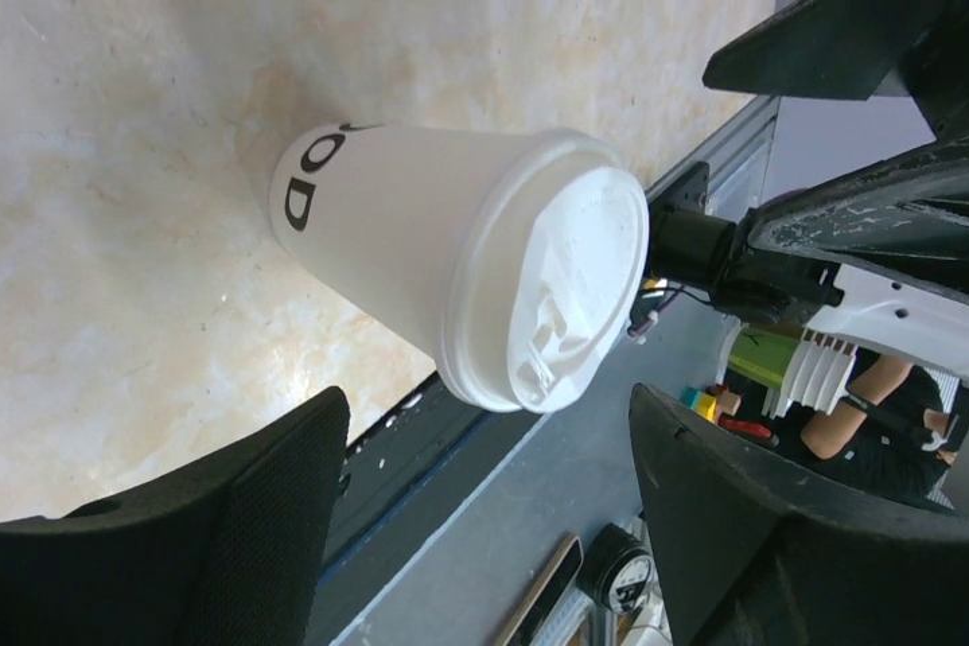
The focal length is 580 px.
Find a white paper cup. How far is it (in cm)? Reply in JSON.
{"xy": [473, 232], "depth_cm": 15.2}
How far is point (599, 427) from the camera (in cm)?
58.0
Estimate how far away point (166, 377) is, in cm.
21.6
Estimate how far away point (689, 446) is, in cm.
10.4
